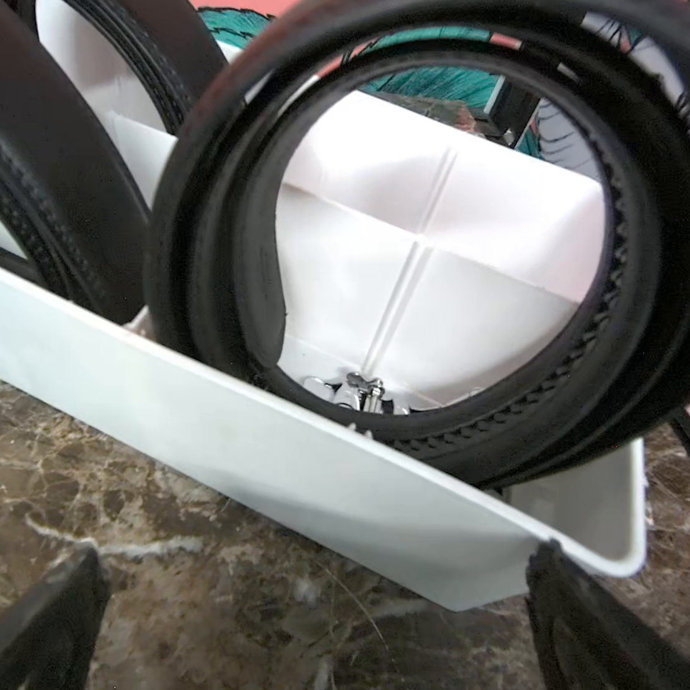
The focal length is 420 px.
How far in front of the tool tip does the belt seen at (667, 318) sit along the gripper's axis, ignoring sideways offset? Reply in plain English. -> The remaining forward travel before the fingers are even with the belt seen at (667, 318) is 2.1 cm.
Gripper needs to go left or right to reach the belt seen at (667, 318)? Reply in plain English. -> To bring the tool in line with the belt seen at (667, 318), nudge it right.
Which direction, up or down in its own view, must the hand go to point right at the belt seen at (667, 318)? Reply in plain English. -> To be aimed dead at the belt seen at (667, 318), I should move in my camera view up.
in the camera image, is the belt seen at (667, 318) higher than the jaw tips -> Yes.
